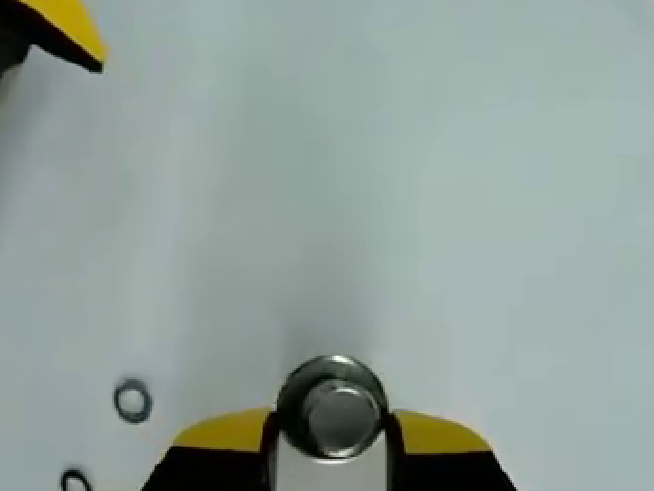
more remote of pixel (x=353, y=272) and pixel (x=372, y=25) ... Pixel (x=372, y=25)
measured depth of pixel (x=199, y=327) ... 0.16 m
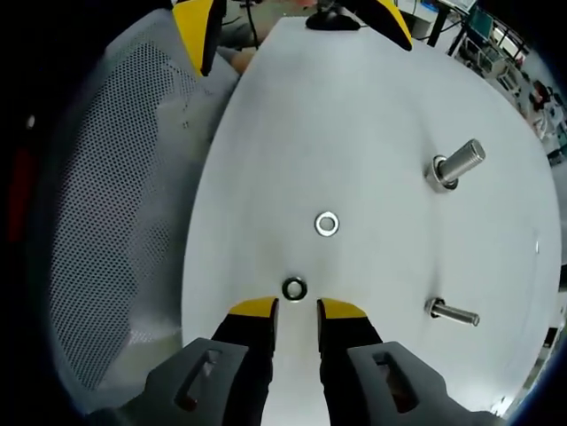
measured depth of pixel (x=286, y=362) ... 0.12 m
